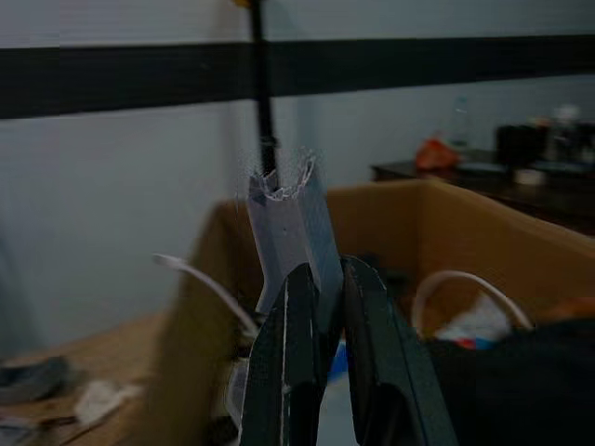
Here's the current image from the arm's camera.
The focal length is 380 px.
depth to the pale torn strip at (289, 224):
4.1 in
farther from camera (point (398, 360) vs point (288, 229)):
Point (288, 229)
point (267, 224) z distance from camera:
4.4 in
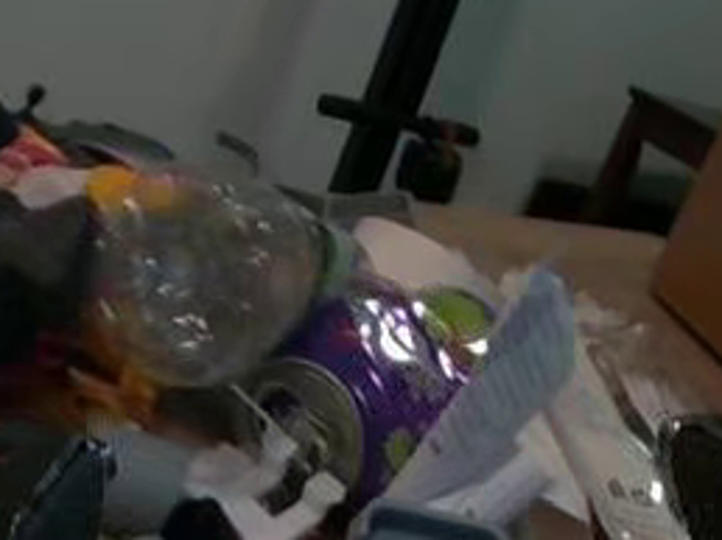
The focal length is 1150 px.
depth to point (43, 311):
12.1 in
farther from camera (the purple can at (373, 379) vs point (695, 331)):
Point (695, 331)
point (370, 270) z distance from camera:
17.0 in
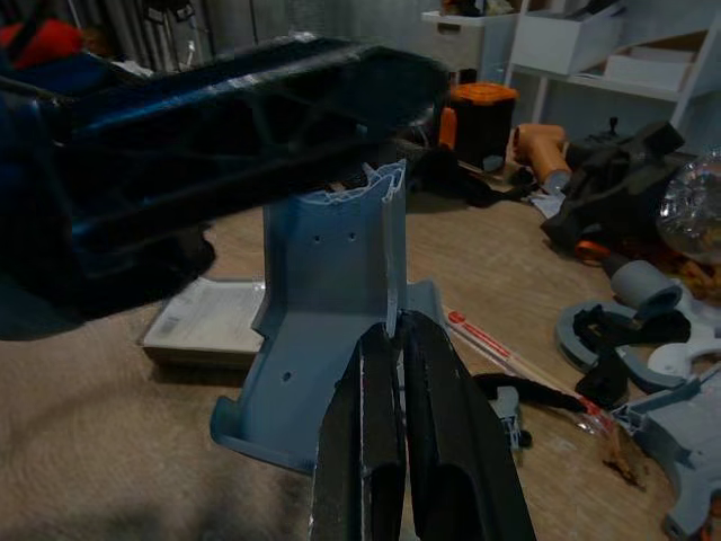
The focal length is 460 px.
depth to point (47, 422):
8.9 in
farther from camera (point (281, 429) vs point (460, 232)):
Point (460, 232)
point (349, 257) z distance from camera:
5.4 in
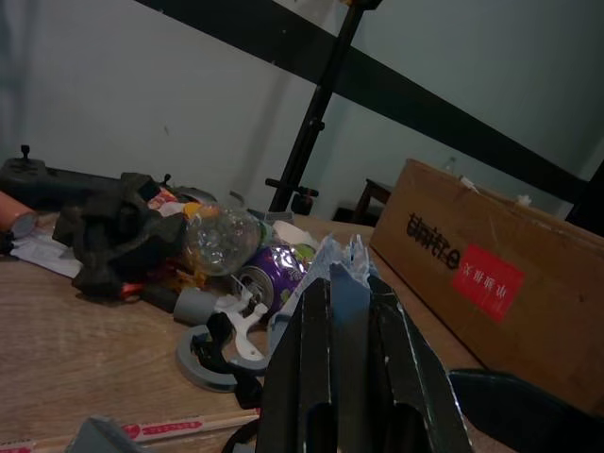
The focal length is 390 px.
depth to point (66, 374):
9.2 in
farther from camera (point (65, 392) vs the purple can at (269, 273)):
The purple can at (269, 273)
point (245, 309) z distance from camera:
14.0 in
